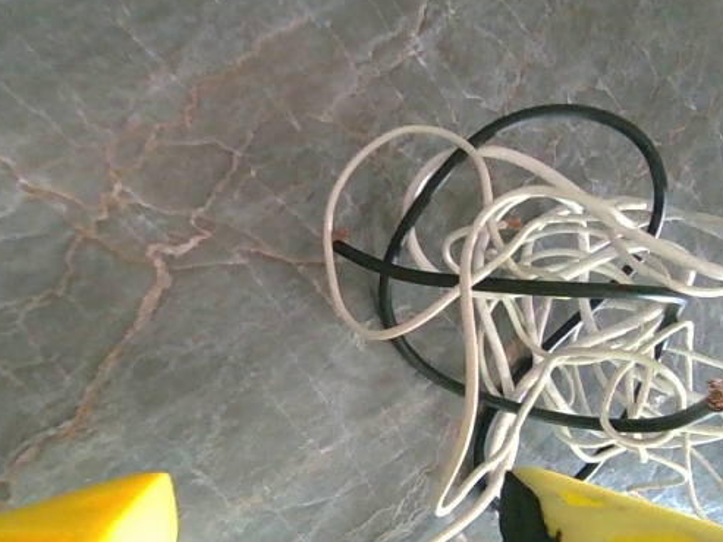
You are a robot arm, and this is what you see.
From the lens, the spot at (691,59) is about 21.7 cm away.
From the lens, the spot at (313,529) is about 14.1 cm away.
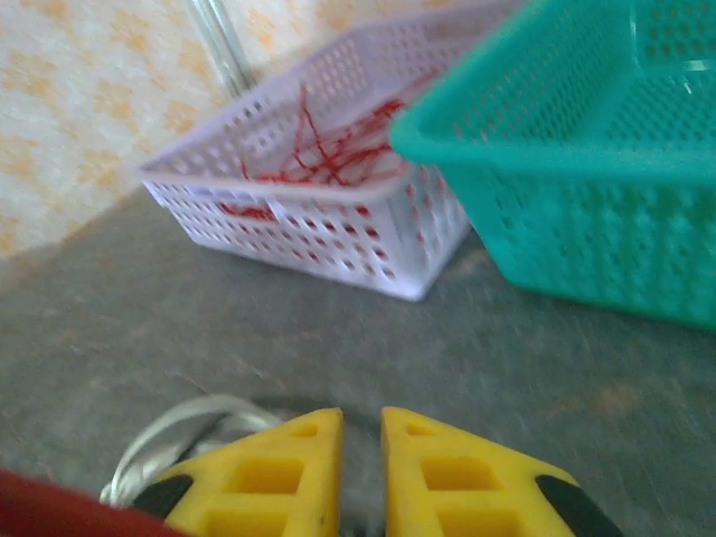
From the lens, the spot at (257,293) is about 31.1 cm away.
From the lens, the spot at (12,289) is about 44.9 cm away.
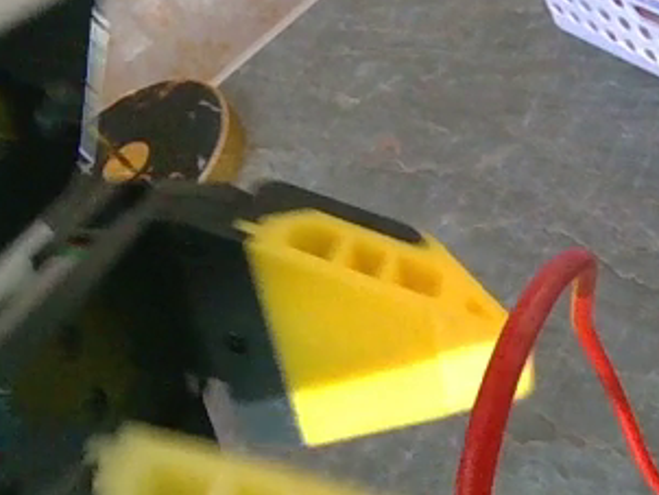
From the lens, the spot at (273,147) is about 56.3 cm away.
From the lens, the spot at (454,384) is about 17.9 cm away.
